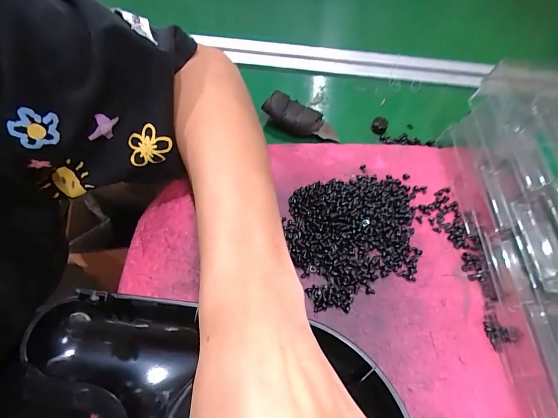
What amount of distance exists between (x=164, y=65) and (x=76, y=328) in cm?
17.5

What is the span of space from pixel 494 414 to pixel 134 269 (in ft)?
0.805

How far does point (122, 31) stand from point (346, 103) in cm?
21.6

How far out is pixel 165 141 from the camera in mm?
238

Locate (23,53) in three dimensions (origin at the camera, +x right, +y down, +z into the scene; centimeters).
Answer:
(-14.0, -8.5, 18.7)

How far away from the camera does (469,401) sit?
0.203 metres

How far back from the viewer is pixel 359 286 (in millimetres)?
235

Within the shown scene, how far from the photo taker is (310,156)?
28.9 cm

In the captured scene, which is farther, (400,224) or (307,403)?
(400,224)

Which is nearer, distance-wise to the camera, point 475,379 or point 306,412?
point 306,412

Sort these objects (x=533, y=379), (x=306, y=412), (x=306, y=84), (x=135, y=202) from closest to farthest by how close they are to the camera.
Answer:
(x=306, y=412) → (x=533, y=379) → (x=306, y=84) → (x=135, y=202)

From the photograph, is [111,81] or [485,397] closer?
[485,397]

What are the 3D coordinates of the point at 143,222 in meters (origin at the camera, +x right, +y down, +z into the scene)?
(-0.104, 0.010, 0.259)

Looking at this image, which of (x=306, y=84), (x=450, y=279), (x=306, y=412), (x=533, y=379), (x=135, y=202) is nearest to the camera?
(x=306, y=412)

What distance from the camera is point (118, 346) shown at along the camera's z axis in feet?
0.673

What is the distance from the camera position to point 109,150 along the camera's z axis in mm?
256

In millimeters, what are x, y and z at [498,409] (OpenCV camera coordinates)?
(131, 120, 201)

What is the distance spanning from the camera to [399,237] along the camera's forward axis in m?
0.253

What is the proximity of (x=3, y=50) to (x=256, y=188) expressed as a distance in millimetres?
153

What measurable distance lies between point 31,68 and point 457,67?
0.392 metres

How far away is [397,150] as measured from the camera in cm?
29.4

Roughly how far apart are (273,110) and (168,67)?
0.099 metres

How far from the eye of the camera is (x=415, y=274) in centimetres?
24.2
